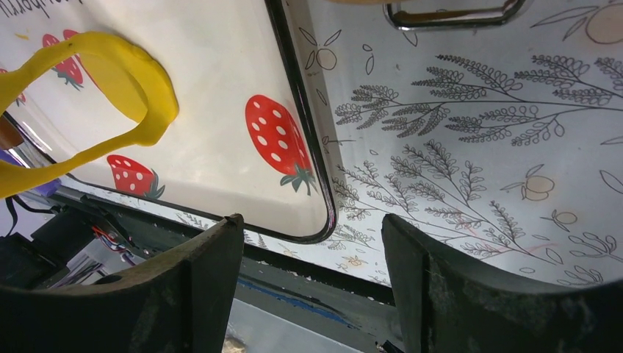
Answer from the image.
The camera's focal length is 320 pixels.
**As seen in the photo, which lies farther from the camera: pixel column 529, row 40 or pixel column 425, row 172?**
That would be pixel column 425, row 172.

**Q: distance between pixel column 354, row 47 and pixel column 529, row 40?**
Close to 0.058 metres.

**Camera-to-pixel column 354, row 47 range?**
About 0.123 metres from the camera.

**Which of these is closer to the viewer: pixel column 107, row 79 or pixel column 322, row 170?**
Pixel column 322, row 170.

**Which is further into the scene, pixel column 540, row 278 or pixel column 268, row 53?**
That would be pixel column 540, row 278.

